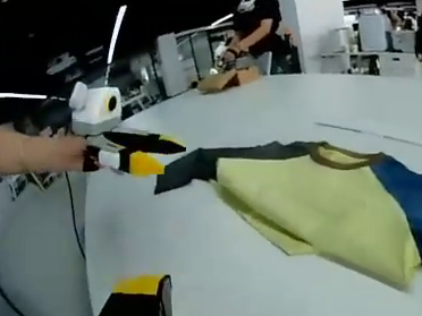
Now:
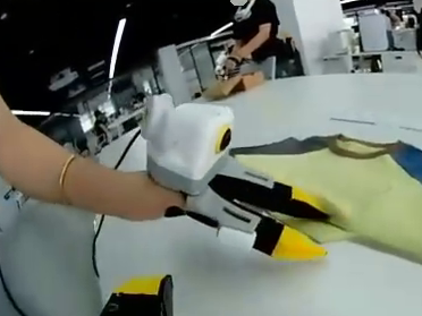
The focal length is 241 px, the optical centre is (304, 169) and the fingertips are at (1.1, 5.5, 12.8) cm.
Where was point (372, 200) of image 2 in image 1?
[346, 215]
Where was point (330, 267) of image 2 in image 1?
[299, 280]
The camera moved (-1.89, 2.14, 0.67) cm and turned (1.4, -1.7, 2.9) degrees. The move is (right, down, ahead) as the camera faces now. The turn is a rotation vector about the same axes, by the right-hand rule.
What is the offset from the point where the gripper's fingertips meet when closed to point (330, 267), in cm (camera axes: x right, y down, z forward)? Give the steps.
In image 1: (299, 280)
Lens distortion: too large to triangulate
Depth ≈ 20.4 cm
Right of the camera ≈ 2.4 cm
Down from the camera ≈ 8.9 cm
Offset = (right, down, depth) - fingertips = (2.4, 8.9, 20.4) - (1.1, 5.5, 12.8) = (1.3, 3.4, 7.6) cm
Between the fingers? no
